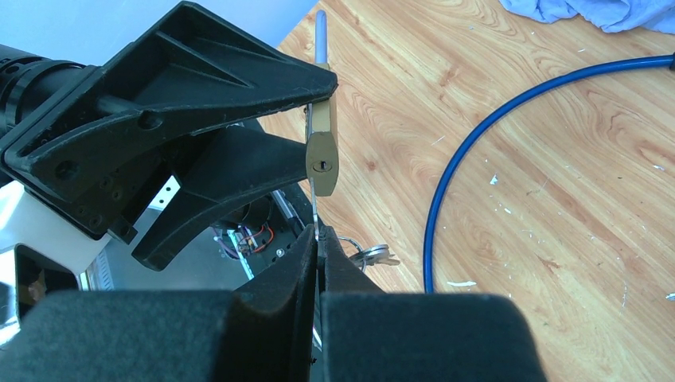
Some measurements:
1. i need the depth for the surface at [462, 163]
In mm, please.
460 mm.
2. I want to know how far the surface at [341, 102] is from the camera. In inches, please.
22.8 in.
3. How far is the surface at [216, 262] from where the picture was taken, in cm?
63.2 cm.
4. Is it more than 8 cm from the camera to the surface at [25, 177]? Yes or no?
Yes.
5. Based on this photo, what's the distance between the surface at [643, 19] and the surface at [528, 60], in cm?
11.3 cm.
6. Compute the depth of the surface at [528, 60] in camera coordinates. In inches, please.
17.6 in.
